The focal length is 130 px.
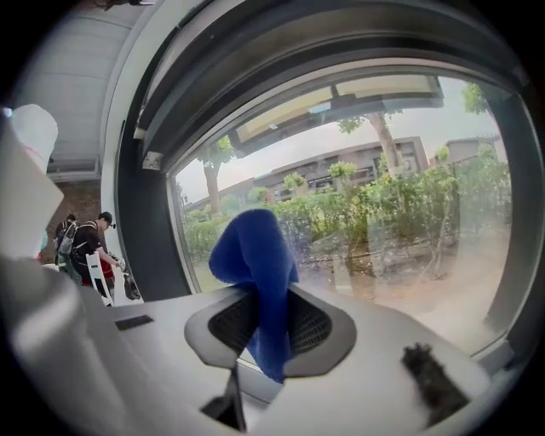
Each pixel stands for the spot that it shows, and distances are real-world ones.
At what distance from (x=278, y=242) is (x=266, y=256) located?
0.56 inches

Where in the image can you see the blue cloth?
(256, 265)

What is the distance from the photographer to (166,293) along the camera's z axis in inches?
8.73

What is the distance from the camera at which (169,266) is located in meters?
0.241

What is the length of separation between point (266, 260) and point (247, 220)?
3.5cm

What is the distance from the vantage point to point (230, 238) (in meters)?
0.105

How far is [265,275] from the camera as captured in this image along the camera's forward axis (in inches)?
3.45

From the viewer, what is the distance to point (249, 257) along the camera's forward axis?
95mm

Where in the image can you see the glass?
(400,220)

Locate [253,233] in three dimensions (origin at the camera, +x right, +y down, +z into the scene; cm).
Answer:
(-1.6, 1.2, 9.8)

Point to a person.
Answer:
(84, 243)

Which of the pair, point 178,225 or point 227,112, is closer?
point 227,112

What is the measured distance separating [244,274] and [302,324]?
5.9cm

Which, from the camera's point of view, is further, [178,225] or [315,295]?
[178,225]

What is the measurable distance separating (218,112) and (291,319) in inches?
9.72

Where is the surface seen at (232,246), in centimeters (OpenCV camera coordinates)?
(-3.5, 2.4, 10.4)

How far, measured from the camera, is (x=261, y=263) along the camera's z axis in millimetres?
91

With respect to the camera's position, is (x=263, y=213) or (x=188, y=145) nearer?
(x=263, y=213)

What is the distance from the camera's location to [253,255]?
0.310 feet

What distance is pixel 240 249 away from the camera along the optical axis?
0.102 metres
